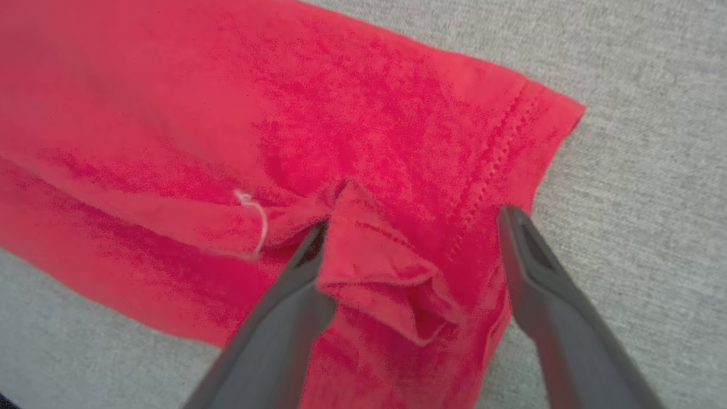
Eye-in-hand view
The spot at pixel (604, 372) vs the spot at pixel (665, 400): is the first one nearer the camera? Answer: Yes.
How far off is the spot at pixel (33, 147) from the spot at pixel (637, 200)? [centimetres] Roughly is fine. Spell it out. Answer: Twenty-two centimetres.
Work out which of the spot at pixel (33, 147) and the spot at pixel (692, 22) is closer to the camera. Answer: The spot at pixel (692, 22).
what is distance of the spot at pixel (270, 22) to the camera
[centimetres] Roughly is fine. Spell it out. Answer: Fourteen centimetres.
Find the distance between the spot at pixel (637, 200) and the camera. [centimetres] Roughly is fine. Spell it out. Answer: Eleven centimetres.
the depth at the spot at pixel (523, 378)? [centimetres] Roughly is fine. Spell it out. Answer: Twelve centimetres.
If you measured straight from the spot at pixel (604, 372) to the spot at pixel (523, 378) with a ruler, what would you get? [centimetres] Roughly is fine. Spell it out. Answer: Six centimetres.
Distance of the spot at pixel (692, 22) relative to the spot at pixel (665, 400)? [centimetres] Roughly is fine. Spell it out. Answer: Twelve centimetres.
